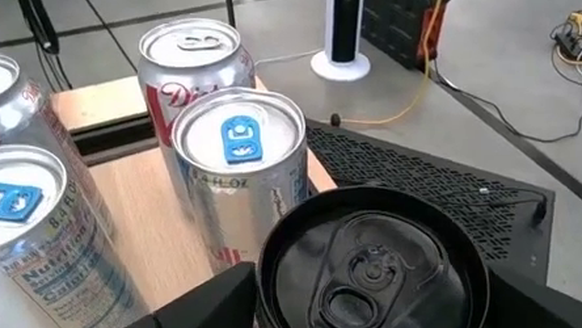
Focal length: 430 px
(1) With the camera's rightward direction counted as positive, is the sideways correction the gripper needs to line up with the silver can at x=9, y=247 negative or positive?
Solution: Negative
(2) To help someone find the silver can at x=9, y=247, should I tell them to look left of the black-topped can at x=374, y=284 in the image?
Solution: Yes
